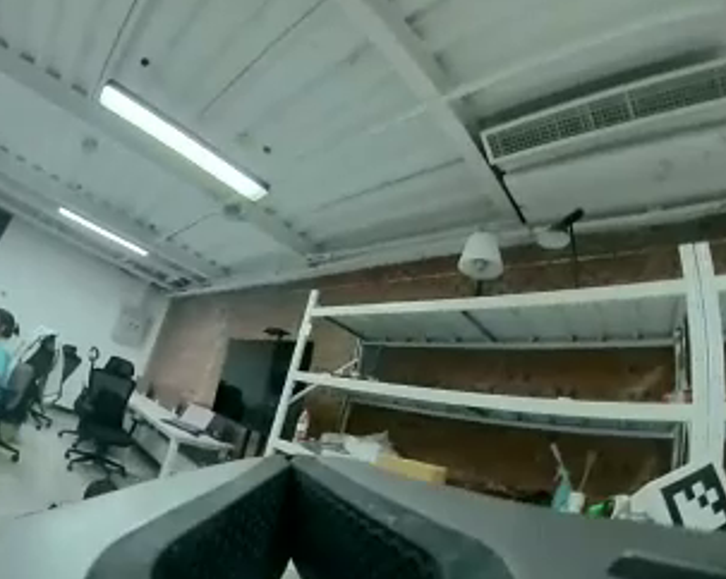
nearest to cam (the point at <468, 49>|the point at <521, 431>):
the point at <468, 49>
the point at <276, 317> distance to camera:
3.7 m
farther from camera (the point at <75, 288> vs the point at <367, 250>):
the point at <75, 288>
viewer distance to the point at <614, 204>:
1.9 m
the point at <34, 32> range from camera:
1.5 m
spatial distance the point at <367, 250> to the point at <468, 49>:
1.8 m
